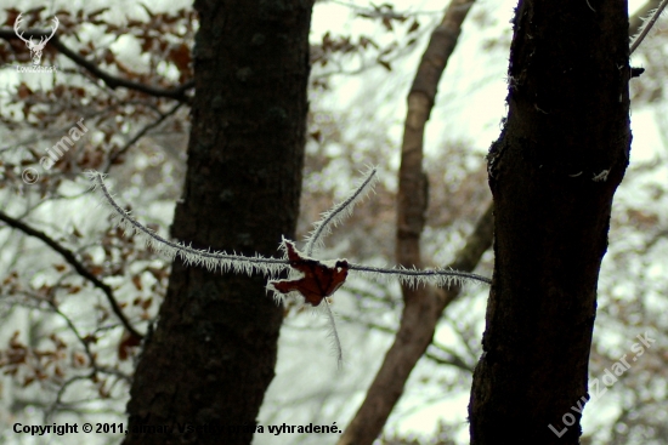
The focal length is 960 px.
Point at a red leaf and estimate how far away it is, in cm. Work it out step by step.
Location: (312, 277)
Opposite edges: (271, 281), (344, 280)
Size in pixels = √((344 − 271)² + (281 − 280)²) = 73 px
Actual size ≈ 5.0 cm
Depth = focal length × actual size / size in pixels = 960 × 5.0 / 73 = 65.8 cm
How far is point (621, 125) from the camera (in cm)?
62.5
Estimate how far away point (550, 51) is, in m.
0.618
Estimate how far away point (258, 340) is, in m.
0.911
